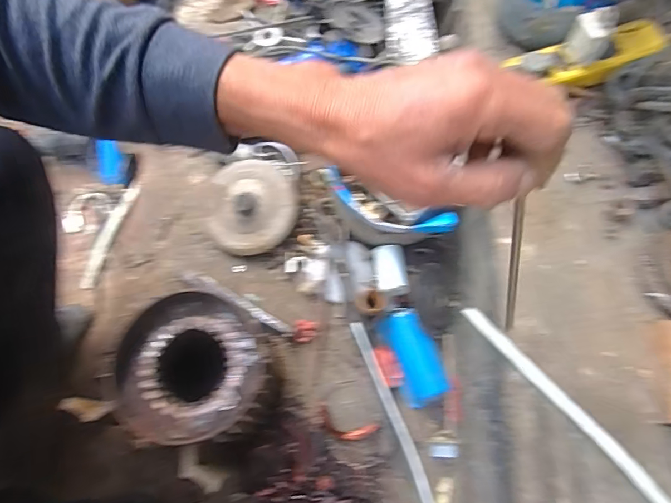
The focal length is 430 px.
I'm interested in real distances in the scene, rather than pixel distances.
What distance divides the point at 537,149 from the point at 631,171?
37.5 cm

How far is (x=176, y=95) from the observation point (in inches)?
9.95

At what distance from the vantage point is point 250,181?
65.0 centimetres

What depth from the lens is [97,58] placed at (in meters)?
0.246

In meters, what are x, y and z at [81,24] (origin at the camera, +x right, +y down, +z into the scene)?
(-0.146, -0.130, 0.243)

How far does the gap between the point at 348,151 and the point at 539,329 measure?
319 millimetres

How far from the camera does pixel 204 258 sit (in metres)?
0.650

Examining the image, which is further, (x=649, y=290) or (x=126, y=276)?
(x=126, y=276)

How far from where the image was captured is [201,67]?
0.813ft

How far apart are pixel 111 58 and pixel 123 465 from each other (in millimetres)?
503

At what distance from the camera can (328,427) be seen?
0.553m

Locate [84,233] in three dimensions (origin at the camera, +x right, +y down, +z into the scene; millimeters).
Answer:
(-497, -35, 838)

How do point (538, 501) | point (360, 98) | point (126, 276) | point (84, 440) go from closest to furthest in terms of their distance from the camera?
point (360, 98)
point (538, 501)
point (84, 440)
point (126, 276)

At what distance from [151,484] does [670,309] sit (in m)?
0.619

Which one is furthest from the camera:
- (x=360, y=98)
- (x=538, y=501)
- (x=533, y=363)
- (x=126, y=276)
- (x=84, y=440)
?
(x=126, y=276)

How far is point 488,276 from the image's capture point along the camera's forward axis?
0.502 meters

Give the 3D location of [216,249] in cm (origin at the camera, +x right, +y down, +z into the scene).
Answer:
(-18.3, -0.3, 65.6)

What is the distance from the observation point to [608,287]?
468mm

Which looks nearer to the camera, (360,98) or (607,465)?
(360,98)

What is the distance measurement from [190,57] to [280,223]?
0.386 metres

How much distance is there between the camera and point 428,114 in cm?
21.6

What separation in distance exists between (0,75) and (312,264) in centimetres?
43.8
